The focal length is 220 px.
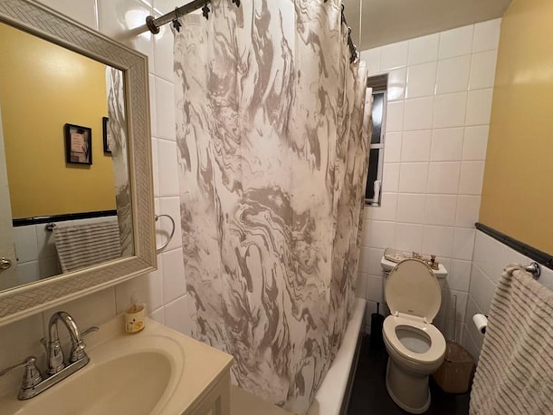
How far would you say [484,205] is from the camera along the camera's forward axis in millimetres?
1570

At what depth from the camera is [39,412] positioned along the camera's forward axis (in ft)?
1.83

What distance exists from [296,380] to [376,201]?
1541mm

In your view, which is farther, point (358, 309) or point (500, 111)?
point (358, 309)

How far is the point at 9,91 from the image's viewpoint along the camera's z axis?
555mm

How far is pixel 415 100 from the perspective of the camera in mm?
1768

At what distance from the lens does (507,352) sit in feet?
2.74

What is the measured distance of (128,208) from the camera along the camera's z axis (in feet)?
2.65

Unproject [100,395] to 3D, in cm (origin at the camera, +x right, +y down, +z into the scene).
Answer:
(-52, 56, 67)

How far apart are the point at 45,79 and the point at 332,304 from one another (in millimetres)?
1330

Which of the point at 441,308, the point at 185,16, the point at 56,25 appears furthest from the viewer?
the point at 441,308

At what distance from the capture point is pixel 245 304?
2.67 ft

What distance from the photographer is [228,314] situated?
2.86ft

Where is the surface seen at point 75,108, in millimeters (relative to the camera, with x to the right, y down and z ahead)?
(-605, -298, 678)

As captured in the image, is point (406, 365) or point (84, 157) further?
point (406, 365)

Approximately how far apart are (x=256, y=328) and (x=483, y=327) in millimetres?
1033

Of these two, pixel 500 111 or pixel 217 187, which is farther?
pixel 500 111

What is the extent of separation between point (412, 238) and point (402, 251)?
0.13m

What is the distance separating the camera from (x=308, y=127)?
703 millimetres

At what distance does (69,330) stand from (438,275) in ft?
6.65

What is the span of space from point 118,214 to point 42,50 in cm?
49

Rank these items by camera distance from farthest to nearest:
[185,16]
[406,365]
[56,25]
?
[406,365], [185,16], [56,25]

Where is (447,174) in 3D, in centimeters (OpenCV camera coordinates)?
(131, -25, 172)
